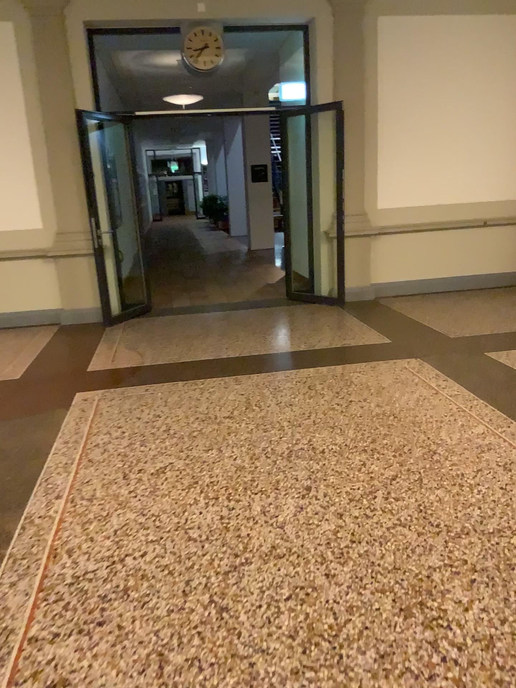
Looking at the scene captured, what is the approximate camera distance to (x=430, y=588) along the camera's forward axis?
6.76 feet

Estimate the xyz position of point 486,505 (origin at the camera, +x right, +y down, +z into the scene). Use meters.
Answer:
(1.02, 0.75, 2.55)

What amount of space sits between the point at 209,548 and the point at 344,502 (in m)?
0.67

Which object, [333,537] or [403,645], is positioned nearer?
[403,645]

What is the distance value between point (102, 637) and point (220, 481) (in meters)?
1.06

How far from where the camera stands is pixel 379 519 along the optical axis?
98.1 inches

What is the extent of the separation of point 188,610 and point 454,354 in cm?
327

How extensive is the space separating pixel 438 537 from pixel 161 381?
8.46ft

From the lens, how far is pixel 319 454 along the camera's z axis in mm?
3119

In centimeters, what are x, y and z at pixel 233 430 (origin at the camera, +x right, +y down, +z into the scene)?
(-14, 57, 350)

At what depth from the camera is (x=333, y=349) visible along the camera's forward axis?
4934mm

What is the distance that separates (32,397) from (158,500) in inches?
74.1

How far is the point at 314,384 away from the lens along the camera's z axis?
4.19 metres

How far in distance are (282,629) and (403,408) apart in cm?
201

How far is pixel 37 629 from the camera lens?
198 cm

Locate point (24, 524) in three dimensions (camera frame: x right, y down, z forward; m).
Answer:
(-1.06, 0.85, 2.60)

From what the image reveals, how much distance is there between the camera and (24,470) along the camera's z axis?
3096 millimetres

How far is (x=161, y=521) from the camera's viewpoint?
8.41 feet

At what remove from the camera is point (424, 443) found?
316cm
